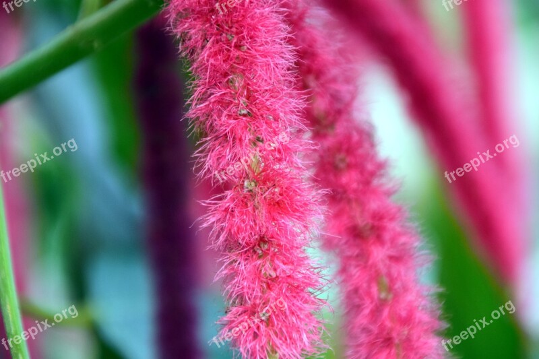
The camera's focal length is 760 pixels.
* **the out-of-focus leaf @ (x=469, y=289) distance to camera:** 27.1 centimetres
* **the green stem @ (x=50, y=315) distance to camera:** 25.4 centimetres
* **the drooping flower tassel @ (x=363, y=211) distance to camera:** 17.4 centimetres
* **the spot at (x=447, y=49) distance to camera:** 27.0 centimetres
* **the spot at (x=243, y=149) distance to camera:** 15.0 centimetres
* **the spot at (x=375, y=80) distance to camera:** 26.6 centimetres
